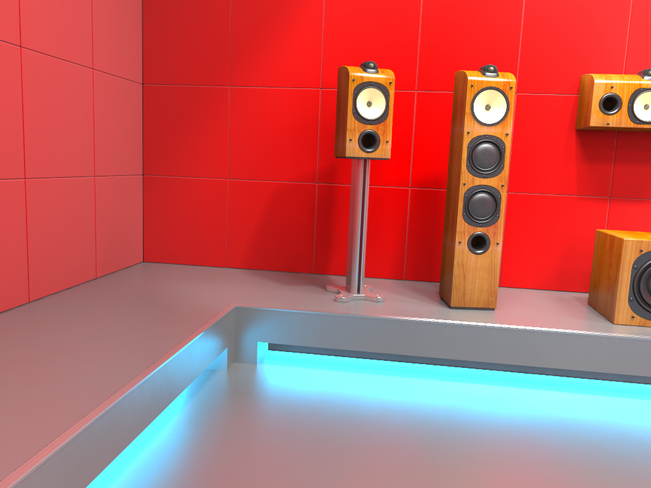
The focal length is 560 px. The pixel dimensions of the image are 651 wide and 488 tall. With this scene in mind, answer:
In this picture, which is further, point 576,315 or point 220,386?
point 576,315

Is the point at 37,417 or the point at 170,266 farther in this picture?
the point at 170,266

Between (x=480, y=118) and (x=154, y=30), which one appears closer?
(x=480, y=118)

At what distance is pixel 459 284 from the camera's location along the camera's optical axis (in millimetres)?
2458

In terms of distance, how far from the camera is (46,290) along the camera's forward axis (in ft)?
7.84

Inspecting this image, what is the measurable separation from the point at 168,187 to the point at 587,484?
248 cm

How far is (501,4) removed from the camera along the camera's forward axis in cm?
280

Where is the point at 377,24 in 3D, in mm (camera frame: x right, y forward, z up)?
(270, 2897, 1129)

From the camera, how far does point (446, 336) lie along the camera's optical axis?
89.2 inches

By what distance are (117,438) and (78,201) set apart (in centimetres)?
147

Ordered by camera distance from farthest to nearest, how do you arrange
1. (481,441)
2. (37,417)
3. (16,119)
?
(16,119) → (481,441) → (37,417)

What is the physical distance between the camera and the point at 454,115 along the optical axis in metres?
2.53

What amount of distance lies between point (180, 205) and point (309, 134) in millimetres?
841

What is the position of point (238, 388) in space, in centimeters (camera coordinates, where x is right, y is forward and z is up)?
(-33, 214, -55)

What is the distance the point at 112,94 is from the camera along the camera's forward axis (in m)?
2.82

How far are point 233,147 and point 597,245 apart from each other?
190 centimetres

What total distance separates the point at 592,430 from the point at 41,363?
5.84ft

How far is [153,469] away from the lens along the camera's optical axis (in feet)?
5.14

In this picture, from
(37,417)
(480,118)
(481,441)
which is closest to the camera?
(37,417)

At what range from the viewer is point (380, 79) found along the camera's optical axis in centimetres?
241

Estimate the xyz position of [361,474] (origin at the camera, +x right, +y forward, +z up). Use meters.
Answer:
(0.10, 1.58, -0.65)

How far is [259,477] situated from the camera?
1548 mm

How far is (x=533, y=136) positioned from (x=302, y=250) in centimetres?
134
